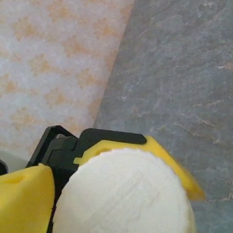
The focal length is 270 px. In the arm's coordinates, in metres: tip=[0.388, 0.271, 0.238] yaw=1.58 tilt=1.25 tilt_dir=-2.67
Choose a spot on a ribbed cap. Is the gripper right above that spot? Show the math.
Ribbed cap: pixel (123, 200)
Spot straight below the gripper: (151, 179)
Error right in the picture ≈ 0.004 m
Error up in the picture ≈ -0.008 m
Picture right, in the arm's axes = (cos(yaw), sin(yaw)) = (cos(1.58), sin(1.58)) = (-0.009, 1.000)
Picture up, in the arm's axes = (-sin(yaw), cos(yaw)) = (-1.000, -0.009)
Move = error right × picture right + error up × picture up = 0.004 × (-0.009, 1.000) + (-0.008) × (-1.000, -0.009) = (0.008, 0.004) m
New position = tip + move = (0.388, 0.271) + (0.008, 0.004) = (0.396, 0.275) m
Length of the move = √(0.008² + 0.004²) = 0.009 m
Lined up (within 0.02 m)? 0.009 < 0.02, so yes
